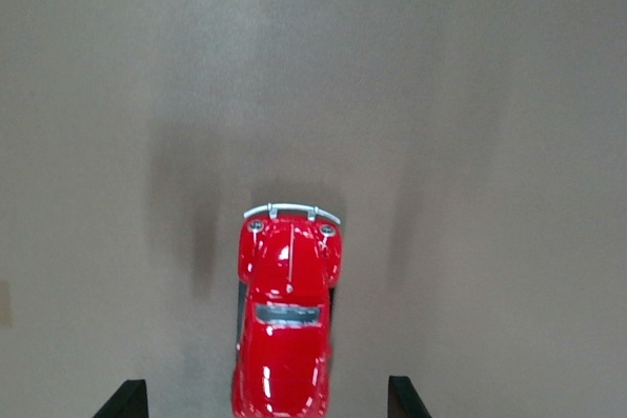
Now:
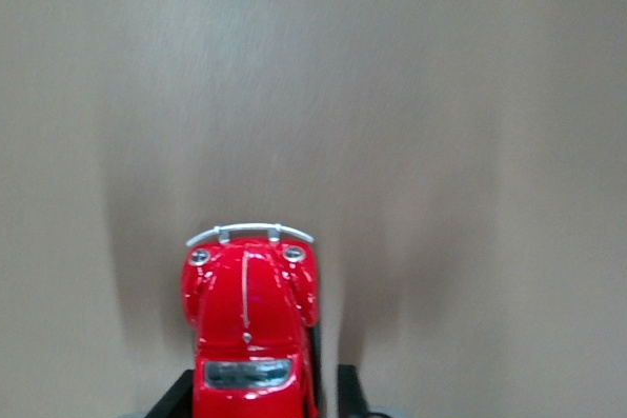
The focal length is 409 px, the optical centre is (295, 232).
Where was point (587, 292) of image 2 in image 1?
out of view
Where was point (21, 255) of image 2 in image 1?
out of view
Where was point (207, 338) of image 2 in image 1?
moved
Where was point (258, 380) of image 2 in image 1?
moved
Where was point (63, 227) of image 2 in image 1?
out of view
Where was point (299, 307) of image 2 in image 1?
moved
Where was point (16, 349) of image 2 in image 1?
out of view
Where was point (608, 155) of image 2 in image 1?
out of view
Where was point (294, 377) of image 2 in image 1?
moved
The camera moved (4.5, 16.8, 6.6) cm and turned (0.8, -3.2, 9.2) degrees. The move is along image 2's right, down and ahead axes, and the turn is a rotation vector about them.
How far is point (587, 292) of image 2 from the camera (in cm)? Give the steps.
Same point in image 1: out of view, so can't triangulate
Depth by eye ≈ 15.3 cm
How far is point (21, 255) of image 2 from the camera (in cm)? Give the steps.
Same point in image 1: out of view, so can't triangulate
Depth by eye ≈ 14.6 cm
